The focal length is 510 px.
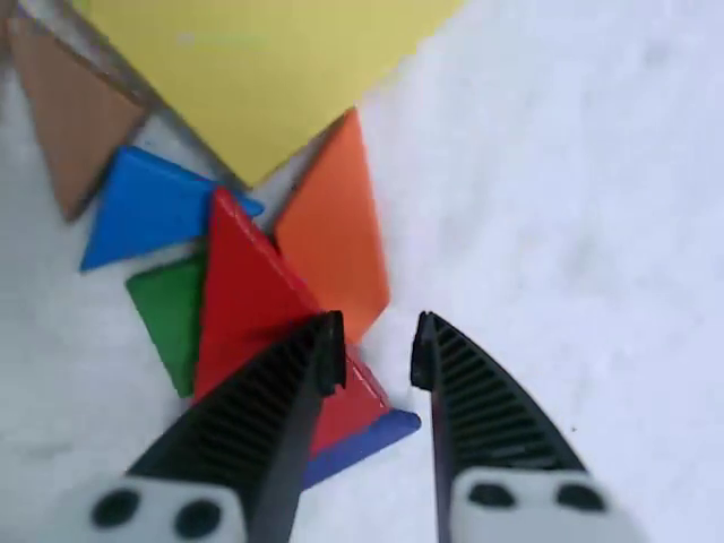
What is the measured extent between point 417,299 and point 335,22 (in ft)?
0.238

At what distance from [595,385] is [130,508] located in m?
0.127

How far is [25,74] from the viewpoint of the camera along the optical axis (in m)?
0.113

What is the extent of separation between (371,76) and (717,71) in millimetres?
84

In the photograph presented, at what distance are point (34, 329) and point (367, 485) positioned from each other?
110mm

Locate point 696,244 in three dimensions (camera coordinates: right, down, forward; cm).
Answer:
(9.0, -0.5, 13.7)

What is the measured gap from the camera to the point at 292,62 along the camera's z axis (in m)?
0.113

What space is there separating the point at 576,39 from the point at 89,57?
0.114m

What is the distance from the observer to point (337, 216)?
0.426 feet

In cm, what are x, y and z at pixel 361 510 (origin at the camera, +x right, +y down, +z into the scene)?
(0.2, 8.2, 17.1)

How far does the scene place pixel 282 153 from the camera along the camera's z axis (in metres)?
0.118

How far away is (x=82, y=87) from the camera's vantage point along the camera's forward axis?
0.113 metres

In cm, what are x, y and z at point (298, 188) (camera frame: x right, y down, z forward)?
(-1.5, -1.9, 13.0)

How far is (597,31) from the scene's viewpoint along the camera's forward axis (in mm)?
119

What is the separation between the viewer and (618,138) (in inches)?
5.15

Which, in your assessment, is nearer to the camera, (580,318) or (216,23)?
(216,23)

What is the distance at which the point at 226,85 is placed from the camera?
0.374 ft

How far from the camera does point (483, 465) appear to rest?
0.085m

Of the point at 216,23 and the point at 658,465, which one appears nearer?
the point at 216,23

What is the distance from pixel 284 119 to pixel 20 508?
15.6cm
